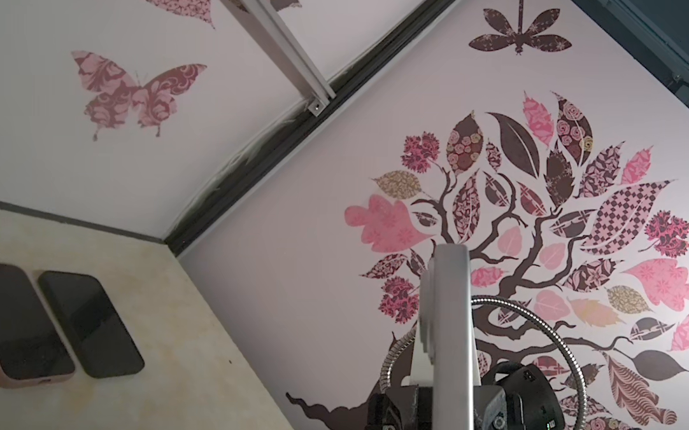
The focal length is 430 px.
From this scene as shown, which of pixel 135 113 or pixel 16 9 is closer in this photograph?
pixel 16 9

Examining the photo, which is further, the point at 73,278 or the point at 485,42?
the point at 485,42

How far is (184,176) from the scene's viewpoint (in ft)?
3.00

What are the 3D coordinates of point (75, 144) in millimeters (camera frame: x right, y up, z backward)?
(-371, 92, -734)

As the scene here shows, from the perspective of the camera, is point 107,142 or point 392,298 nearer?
point 107,142

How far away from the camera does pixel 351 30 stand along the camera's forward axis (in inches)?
34.25

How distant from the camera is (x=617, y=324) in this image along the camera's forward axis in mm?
683

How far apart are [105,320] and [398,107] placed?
61.1 centimetres

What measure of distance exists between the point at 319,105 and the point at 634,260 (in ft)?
2.27

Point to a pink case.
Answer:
(7,320)

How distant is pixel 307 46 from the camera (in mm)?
838

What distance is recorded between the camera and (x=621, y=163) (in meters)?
0.73

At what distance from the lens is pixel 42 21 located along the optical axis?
0.60 metres

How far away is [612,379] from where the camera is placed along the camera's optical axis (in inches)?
26.32

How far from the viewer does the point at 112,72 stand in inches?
27.33

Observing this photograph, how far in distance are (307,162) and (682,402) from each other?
84.5cm

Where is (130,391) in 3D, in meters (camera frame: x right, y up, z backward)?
(-0.245, -0.201, -0.582)

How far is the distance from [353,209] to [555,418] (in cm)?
63.7
